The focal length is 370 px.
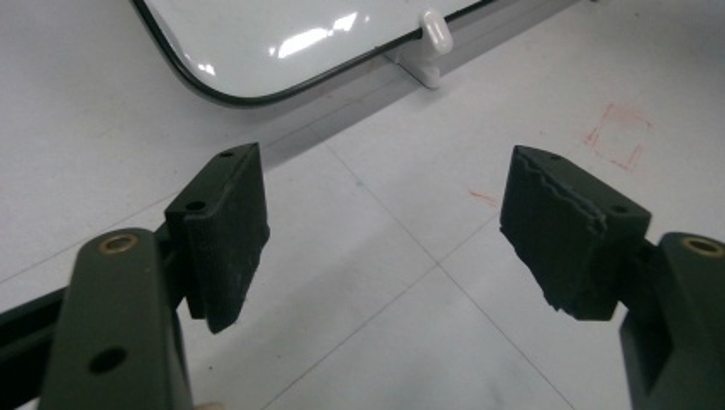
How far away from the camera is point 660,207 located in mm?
179

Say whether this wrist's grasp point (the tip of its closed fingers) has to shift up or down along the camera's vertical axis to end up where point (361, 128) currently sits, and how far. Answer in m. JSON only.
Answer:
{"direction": "up", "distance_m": 0.034}

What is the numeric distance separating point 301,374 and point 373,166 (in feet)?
0.309

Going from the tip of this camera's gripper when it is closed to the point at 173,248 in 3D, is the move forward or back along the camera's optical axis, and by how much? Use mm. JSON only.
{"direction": "back", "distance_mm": 29}

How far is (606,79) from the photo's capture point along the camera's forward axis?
22.6 centimetres

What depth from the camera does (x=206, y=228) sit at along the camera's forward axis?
0.075 m

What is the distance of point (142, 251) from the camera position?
0.236 feet

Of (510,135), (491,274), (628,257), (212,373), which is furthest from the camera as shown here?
(510,135)

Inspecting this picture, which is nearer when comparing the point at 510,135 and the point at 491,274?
the point at 491,274

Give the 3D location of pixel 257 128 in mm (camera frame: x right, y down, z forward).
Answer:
(-51, -37, 181)

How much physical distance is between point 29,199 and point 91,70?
79 mm

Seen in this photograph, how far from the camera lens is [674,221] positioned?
0.175m

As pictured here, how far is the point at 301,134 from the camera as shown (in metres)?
0.182

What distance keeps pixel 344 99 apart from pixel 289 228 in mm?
81

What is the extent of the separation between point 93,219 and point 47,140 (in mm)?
52

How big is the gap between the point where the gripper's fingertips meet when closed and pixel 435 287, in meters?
0.059

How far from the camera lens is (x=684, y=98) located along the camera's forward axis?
0.735 ft

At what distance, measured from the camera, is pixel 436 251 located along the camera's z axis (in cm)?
15.6

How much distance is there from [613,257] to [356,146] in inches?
4.89

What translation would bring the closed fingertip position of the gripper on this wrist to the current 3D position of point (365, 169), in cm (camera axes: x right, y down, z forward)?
(-0.4, -1.2, 6.6)

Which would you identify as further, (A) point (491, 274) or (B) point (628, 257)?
(A) point (491, 274)

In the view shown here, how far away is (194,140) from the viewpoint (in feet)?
0.571

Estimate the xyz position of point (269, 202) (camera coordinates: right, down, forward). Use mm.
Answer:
(-40, -1, 160)

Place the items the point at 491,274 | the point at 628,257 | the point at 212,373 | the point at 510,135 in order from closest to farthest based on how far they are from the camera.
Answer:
the point at 628,257 → the point at 212,373 → the point at 491,274 → the point at 510,135

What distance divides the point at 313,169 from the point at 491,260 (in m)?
0.088

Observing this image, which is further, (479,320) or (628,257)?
(479,320)

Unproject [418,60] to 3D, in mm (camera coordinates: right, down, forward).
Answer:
(30, -78, 199)
